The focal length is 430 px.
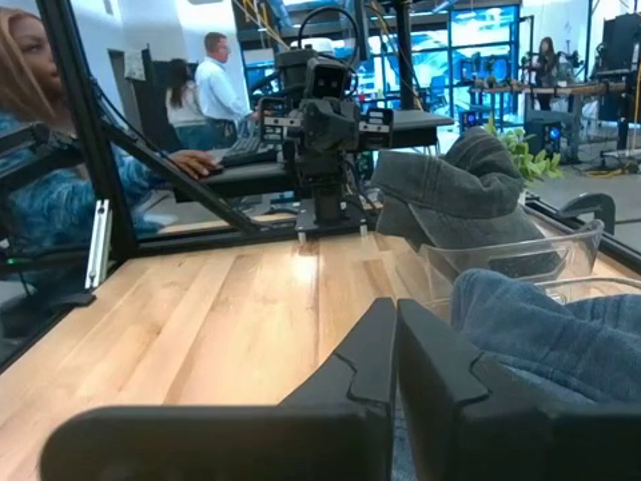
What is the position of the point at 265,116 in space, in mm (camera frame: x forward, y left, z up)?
(546, 67, 153)

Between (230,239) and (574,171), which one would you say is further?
(574,171)

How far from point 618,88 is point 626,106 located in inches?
8.67

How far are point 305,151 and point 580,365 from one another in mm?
608

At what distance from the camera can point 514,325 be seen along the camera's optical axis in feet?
0.542

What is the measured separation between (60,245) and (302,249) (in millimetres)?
461

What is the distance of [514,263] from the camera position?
0.365 m

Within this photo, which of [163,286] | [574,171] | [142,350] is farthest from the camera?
[574,171]

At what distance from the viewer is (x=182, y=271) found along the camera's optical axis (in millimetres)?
686

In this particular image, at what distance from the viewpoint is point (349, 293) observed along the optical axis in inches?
21.38

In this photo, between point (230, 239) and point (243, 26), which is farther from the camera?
point (243, 26)

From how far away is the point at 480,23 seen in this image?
14.604 feet

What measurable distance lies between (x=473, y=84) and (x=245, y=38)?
2448 mm

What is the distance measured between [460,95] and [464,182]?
15.663 feet

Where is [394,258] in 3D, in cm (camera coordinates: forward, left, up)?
(62.3, -10.8, -2.6)

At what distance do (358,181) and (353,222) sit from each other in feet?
0.266

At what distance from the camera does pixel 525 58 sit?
4.496 m

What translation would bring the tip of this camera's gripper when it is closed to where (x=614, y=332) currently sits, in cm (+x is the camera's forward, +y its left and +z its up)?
(3.5, -8.3, -1.3)

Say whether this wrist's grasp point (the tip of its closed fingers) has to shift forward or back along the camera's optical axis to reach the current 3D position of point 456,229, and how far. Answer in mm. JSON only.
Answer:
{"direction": "forward", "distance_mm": 277}

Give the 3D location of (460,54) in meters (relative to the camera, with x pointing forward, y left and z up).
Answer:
(4.558, -1.508, 2.010)

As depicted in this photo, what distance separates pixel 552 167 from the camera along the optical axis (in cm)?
62.0

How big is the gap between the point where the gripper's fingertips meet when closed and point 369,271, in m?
0.486

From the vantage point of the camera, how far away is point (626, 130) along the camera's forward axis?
13.965ft

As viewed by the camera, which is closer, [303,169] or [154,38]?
[303,169]

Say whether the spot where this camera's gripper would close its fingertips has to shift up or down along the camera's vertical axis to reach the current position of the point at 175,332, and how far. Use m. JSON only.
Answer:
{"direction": "down", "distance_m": 0.086}

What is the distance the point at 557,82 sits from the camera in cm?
447.4

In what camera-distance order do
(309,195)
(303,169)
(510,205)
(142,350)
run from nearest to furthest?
1. (510,205)
2. (142,350)
3. (303,169)
4. (309,195)
